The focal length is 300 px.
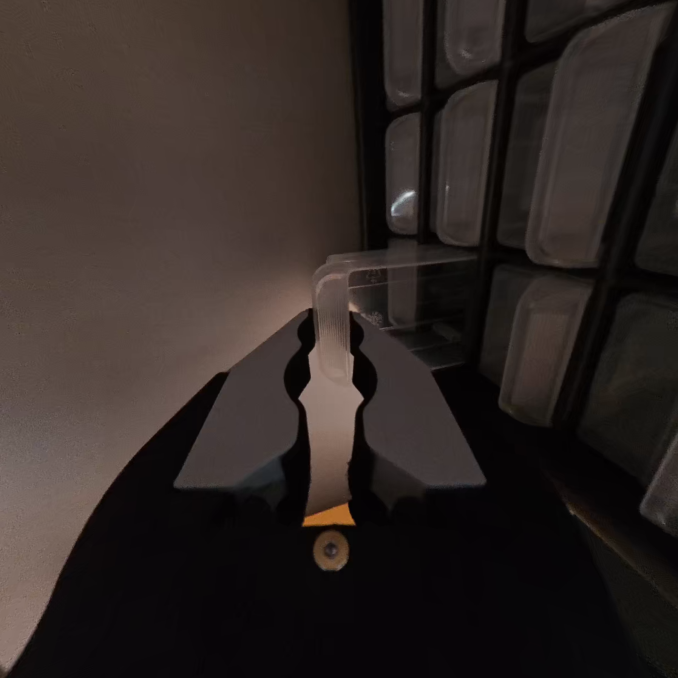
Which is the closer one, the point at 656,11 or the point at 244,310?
the point at 656,11

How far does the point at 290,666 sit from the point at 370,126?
0.713 ft

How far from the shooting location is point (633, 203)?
76 mm

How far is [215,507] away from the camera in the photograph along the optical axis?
6.0 cm

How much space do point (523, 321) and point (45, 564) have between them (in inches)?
14.98

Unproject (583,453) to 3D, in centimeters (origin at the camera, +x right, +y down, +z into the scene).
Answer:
(8.1, 3.8, 10.2)

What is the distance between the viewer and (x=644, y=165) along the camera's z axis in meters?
0.07

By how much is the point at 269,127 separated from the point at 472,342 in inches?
6.45

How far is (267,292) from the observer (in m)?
0.21

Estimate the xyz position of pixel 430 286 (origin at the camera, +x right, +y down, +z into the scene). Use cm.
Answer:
(4.8, -2.8, 16.3)

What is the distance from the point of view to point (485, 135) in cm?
11.0

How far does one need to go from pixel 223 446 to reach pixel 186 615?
0.106ft

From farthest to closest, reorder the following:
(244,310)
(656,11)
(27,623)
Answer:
(27,623) > (244,310) > (656,11)

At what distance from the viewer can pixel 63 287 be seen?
0.17 metres

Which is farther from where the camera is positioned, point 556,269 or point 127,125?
point 127,125

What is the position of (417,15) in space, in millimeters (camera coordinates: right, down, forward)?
(33, -136, 128)

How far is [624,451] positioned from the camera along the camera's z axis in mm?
92

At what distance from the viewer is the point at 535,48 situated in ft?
0.30

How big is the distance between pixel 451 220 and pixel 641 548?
0.12 metres

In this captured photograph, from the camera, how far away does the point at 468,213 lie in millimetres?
126

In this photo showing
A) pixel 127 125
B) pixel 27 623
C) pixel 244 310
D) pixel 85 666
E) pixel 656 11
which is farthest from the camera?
pixel 27 623

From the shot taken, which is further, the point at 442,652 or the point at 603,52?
the point at 603,52
